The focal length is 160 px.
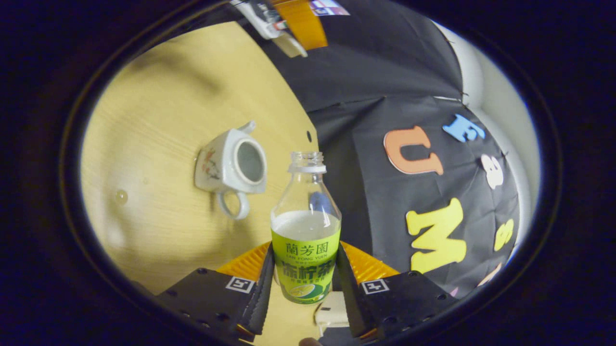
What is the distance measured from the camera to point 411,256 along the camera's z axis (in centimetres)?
44.4

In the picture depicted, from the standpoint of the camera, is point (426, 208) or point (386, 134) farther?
point (386, 134)

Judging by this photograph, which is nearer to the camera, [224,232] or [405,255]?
[224,232]

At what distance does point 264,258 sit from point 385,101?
3.920 feet

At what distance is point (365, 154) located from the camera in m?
0.731

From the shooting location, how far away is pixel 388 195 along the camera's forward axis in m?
0.605

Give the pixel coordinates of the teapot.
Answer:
(231,166)

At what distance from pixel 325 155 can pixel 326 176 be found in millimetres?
139

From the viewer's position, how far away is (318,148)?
84.6 centimetres

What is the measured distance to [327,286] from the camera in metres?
0.119

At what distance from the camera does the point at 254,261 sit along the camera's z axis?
9.3cm

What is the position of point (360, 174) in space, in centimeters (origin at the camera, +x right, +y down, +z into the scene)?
(23.3, -1.2, 69.0)

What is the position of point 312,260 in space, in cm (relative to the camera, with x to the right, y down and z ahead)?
(0.2, 7.2, 10.0)

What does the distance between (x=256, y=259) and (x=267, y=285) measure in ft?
0.090

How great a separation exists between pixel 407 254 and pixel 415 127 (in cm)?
79.3

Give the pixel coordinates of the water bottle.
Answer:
(306,226)

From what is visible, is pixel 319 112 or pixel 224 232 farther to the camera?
pixel 319 112

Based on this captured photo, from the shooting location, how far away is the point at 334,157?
78.2cm

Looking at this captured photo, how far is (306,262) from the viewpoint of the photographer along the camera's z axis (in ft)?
0.327
